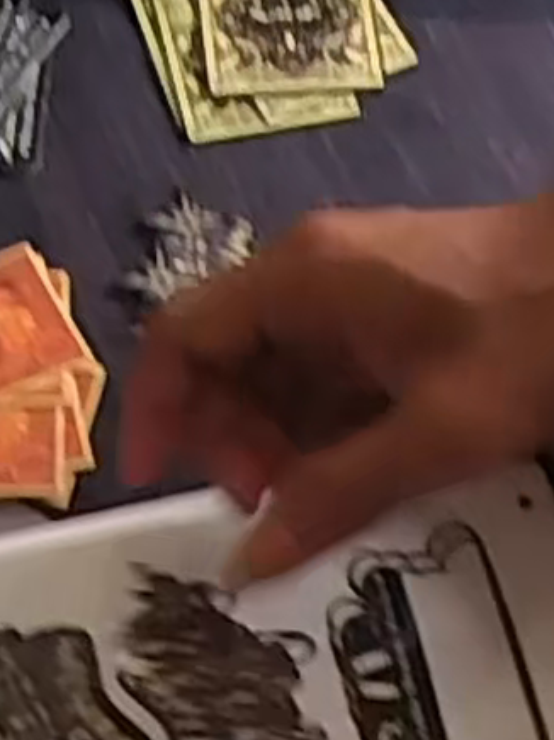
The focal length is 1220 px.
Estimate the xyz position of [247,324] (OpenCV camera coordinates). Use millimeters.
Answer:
(-8, -11, 314)

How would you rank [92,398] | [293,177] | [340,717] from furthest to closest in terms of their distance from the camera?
[293,177]
[92,398]
[340,717]

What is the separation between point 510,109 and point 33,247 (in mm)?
192

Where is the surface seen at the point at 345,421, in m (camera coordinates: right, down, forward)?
(0.019, 0.014, 0.343)

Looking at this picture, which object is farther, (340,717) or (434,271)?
(340,717)

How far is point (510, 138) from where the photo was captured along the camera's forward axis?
0.489m

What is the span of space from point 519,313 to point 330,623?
0.407 ft

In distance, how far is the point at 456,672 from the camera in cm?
37.2

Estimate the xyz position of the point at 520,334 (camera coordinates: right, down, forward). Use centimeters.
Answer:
(5.5, -0.7, 29.2)

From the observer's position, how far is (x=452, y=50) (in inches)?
20.01

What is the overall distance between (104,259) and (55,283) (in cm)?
2.1

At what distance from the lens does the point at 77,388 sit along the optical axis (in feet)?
1.380

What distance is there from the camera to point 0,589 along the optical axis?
0.360 m

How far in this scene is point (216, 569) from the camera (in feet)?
1.221

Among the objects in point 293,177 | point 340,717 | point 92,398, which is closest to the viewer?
point 340,717

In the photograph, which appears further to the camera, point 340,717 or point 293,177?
point 293,177

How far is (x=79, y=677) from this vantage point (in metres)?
0.348

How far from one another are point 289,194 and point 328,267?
174 mm

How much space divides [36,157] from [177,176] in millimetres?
54

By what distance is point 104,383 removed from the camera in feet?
1.397

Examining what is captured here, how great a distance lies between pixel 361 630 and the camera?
370 mm

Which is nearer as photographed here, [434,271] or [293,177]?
[434,271]

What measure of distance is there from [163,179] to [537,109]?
147 millimetres
